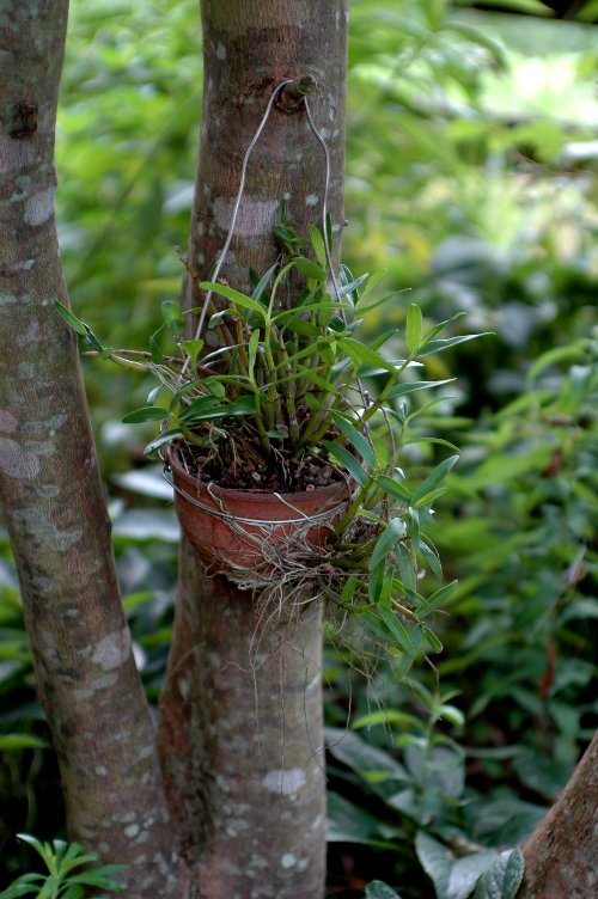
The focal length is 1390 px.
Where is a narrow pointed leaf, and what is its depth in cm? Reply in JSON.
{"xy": [447, 343], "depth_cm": 112.5}
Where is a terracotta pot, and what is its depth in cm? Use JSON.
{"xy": [250, 519], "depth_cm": 115.1}
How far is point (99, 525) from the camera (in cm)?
127.9
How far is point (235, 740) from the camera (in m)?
1.359
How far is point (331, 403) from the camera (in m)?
1.192
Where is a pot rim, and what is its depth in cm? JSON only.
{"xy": [254, 495], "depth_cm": 114.1}
